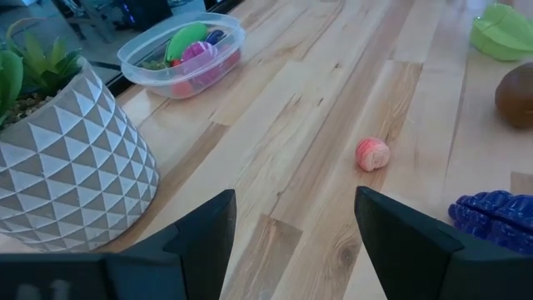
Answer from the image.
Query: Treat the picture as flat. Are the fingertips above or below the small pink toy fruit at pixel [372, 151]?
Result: below
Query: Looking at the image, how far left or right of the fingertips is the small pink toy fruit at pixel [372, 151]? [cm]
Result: right 7.7 cm
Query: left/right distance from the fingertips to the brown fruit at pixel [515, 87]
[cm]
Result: right 19.6 cm
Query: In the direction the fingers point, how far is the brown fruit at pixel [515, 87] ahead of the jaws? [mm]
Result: 135 mm
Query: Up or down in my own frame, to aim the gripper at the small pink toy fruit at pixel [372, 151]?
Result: down
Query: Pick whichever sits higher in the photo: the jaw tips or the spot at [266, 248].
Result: the jaw tips
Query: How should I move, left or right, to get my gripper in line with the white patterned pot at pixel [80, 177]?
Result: left
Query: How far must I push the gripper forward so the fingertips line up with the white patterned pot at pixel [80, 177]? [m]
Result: 0.079 m
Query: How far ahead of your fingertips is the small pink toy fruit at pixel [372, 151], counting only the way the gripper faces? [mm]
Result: 118 mm
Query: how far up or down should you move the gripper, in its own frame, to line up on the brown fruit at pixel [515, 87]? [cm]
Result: up 3.0 cm
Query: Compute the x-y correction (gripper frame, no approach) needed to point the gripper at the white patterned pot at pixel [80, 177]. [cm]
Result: left 14.7 cm; down 2.8 cm
